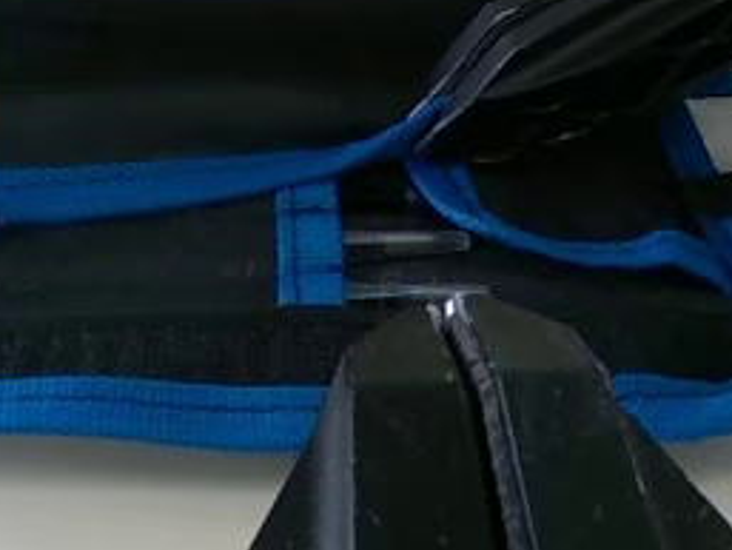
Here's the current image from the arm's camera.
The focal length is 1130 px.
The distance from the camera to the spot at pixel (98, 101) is 22 centimeters.
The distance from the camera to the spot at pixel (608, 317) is 20 centimeters.
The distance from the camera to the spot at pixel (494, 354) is 8 centimeters.
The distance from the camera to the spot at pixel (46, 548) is 17 centimeters.
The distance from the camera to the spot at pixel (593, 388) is 8 centimeters.
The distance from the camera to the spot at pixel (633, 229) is 22 centimeters.
